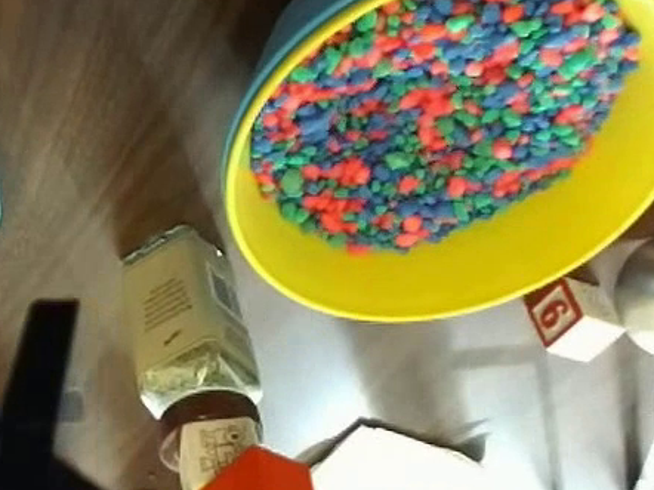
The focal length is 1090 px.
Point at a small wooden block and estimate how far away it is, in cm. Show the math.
Pixel: (573, 314)
Endpoints: (538, 337), (609, 302)
Span in the image = sqrt((609 - 538)**2 + (337 - 302)**2) = 79 px
Physical span ~ 4.0 cm
Depth = focal length * physical span / span in the image = 1090 * 4.0 / 79 = 55.2 cm
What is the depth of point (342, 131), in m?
0.44
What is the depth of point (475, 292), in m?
0.46
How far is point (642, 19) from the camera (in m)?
0.37
